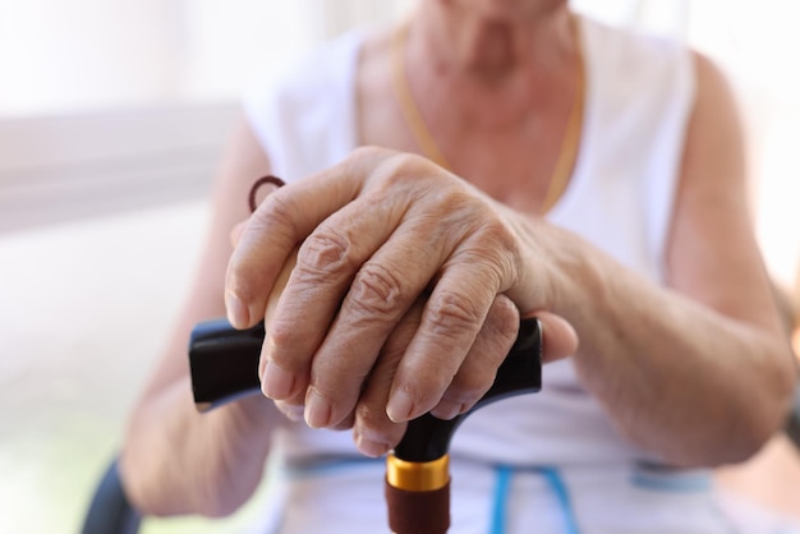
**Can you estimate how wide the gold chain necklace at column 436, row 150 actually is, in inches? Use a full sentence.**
To fit around the gold chain necklace at column 436, row 150, the fingers should spread 4.8 in.

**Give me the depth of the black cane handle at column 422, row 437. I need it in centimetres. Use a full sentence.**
The black cane handle at column 422, row 437 sits 47.1 cm from the camera.

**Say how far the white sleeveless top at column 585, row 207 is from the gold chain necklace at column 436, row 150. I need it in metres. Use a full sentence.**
The segment joining the white sleeveless top at column 585, row 207 and the gold chain necklace at column 436, row 150 has a length of 0.098 m.

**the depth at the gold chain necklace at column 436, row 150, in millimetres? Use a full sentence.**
The z-distance from the camera to the gold chain necklace at column 436, row 150 is 738 mm.

